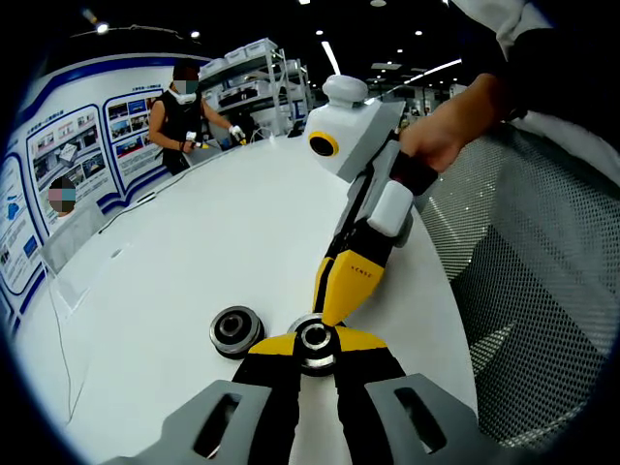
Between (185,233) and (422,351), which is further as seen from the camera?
(185,233)

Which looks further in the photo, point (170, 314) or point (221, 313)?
point (170, 314)

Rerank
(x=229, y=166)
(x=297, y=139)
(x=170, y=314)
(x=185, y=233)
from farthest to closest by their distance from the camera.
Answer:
(x=297, y=139)
(x=229, y=166)
(x=185, y=233)
(x=170, y=314)

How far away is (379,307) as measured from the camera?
0.153 m

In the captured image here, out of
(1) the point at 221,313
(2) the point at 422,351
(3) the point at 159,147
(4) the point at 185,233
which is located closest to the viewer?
(2) the point at 422,351

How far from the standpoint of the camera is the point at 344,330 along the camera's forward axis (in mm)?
108

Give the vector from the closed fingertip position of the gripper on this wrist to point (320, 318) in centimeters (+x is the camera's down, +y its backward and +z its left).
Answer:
(-0.3, -1.7, 0.0)

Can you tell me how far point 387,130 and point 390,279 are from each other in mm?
128

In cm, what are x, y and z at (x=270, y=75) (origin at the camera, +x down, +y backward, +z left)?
(-166.4, -158.2, 44.9)

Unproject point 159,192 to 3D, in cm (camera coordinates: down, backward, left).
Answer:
(-20.4, -71.6, 70.1)

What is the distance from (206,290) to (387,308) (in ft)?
0.593

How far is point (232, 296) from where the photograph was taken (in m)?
0.184

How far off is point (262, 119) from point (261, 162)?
2.322 meters

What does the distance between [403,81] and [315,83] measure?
2736mm

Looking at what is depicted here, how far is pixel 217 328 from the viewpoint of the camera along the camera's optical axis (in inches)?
5.13

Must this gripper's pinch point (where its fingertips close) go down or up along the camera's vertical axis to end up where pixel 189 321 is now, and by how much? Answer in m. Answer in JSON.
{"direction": "down", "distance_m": 0.023}

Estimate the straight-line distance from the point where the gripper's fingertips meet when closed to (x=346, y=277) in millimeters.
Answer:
38

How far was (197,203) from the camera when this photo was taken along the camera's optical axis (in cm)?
43.8

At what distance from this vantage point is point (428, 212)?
11.18 inches

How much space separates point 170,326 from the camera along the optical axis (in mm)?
154

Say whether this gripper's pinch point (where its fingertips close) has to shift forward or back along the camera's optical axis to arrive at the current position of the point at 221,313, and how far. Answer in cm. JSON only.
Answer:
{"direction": "forward", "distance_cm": 2.8}

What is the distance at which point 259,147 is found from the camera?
1.091 metres

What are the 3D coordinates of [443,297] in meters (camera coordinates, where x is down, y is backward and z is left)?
(0.052, -0.146, -0.111)

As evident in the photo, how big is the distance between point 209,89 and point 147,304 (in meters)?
3.076

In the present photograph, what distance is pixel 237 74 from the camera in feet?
6.081

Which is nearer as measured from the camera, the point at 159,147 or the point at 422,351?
the point at 422,351

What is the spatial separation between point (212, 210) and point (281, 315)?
0.307 metres
